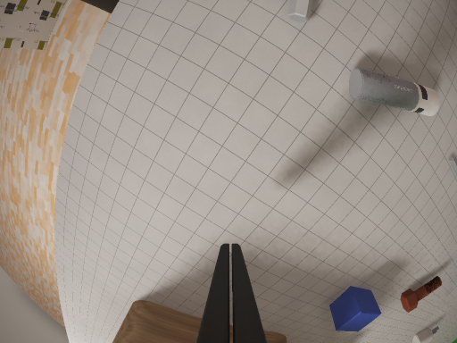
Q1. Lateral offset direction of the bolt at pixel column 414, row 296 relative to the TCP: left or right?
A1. right

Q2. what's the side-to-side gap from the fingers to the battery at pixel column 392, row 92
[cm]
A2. 6.7 right

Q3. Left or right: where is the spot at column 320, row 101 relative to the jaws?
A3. right

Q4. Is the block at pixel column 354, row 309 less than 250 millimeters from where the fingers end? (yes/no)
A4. Yes

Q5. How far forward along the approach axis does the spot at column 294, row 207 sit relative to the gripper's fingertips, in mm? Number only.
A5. 18

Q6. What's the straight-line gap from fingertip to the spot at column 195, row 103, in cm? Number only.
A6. 6.6

